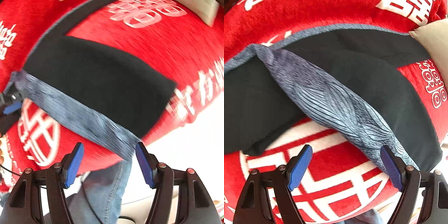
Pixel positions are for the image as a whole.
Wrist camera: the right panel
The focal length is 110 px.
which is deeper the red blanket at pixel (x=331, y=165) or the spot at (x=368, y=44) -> It would be the spot at (x=368, y=44).
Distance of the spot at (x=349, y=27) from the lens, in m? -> The spot at (x=349, y=27) sits about 0.193 m away.
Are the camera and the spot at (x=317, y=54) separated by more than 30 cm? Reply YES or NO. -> NO
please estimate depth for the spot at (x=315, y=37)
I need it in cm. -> Estimated at 17.7 cm.
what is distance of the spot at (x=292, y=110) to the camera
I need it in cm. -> 14.4 cm or so.
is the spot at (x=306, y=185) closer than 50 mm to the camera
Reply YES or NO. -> NO
